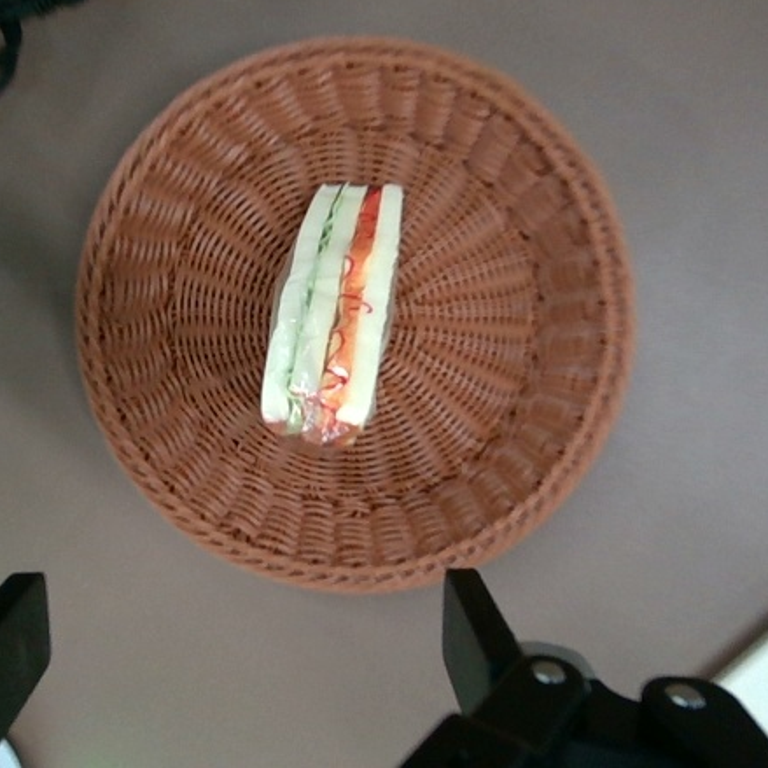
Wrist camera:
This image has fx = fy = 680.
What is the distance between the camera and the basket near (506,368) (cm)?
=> It's 39.5 cm away.
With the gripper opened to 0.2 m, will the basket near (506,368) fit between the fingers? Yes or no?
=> no
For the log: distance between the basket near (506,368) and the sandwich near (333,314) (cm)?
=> Looks like 13.1 cm.
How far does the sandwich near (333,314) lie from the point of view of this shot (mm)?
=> I'd say 315 mm.
